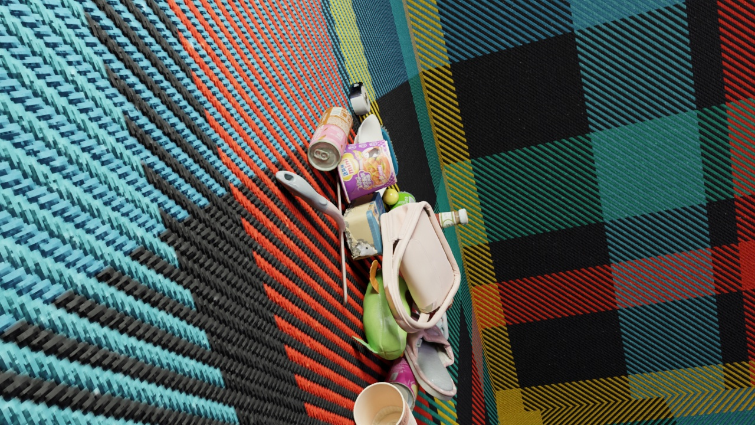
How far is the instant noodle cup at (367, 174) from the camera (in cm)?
99.9
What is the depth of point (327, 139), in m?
0.891
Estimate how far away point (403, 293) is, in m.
1.128
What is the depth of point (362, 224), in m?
0.996
